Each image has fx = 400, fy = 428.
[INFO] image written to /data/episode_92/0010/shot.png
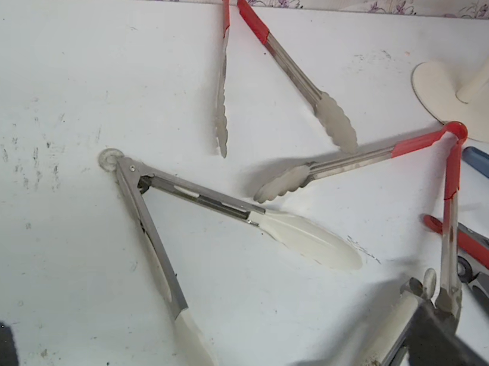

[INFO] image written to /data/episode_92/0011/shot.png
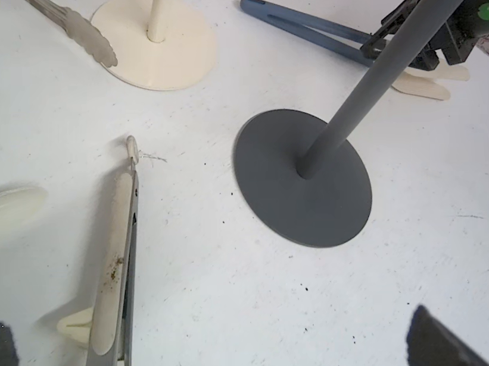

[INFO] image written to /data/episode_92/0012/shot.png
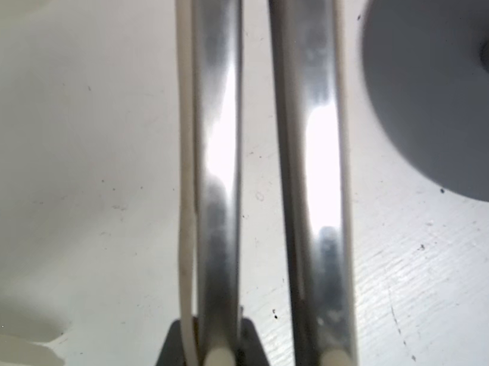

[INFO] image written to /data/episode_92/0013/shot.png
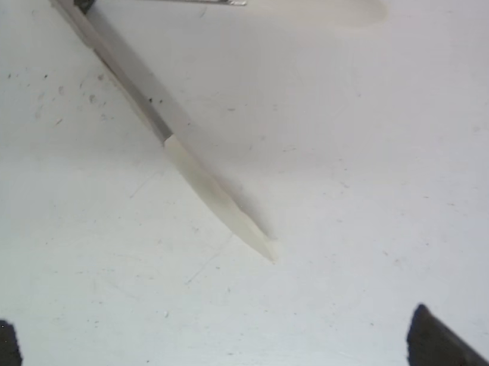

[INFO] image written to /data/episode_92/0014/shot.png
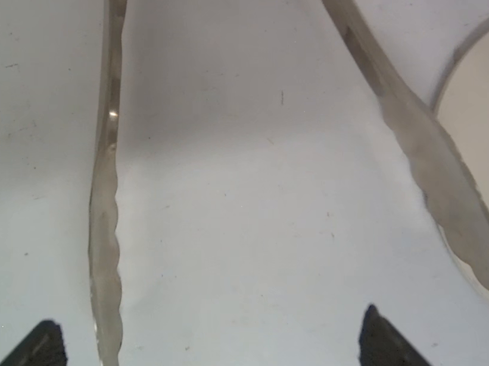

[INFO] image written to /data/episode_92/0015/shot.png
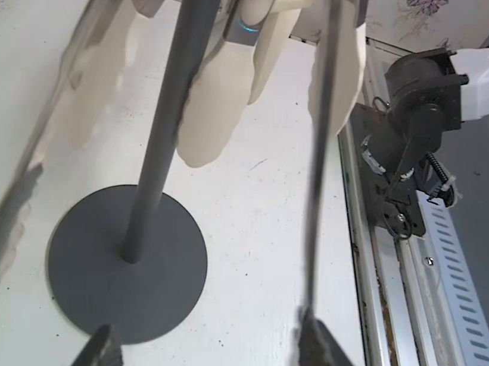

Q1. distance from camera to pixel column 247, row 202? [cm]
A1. 44.9 cm

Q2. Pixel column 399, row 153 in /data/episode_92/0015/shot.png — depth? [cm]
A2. 49.5 cm

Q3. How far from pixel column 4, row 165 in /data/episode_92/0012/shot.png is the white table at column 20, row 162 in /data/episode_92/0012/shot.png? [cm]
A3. 0.8 cm

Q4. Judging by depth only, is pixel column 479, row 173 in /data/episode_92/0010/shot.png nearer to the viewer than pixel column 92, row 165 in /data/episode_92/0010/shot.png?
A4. no

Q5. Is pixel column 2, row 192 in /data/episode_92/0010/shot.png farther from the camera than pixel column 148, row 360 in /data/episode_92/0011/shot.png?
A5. yes

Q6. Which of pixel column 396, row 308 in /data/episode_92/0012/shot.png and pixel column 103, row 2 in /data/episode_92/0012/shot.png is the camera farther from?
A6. pixel column 396, row 308 in /data/episode_92/0012/shot.png

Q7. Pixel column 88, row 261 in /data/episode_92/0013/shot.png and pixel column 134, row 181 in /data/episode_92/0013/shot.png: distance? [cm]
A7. 5.3 cm

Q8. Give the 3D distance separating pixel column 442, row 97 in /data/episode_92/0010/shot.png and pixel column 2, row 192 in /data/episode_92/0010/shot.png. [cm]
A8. 54.0 cm

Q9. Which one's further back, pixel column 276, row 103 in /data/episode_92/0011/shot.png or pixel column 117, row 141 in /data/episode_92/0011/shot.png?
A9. pixel column 276, row 103 in /data/episode_92/0011/shot.png

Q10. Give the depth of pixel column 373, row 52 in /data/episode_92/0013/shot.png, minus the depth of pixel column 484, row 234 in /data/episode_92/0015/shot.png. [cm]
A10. -27.3 cm

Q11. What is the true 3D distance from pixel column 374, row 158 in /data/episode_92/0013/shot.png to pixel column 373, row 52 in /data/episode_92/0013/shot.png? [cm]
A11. 6.8 cm

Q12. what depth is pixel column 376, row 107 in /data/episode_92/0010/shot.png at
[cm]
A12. 51.4 cm

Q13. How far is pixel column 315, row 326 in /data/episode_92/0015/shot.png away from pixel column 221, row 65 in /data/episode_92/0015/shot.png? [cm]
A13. 14.4 cm

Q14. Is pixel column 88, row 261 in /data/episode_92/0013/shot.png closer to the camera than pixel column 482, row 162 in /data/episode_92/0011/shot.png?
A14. yes

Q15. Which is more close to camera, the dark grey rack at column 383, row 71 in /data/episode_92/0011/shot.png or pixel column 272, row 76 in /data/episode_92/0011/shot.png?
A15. the dark grey rack at column 383, row 71 in /data/episode_92/0011/shot.png

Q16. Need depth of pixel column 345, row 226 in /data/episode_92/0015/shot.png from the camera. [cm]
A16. 47.7 cm

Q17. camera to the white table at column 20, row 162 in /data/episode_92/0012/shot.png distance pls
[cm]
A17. 18.7 cm

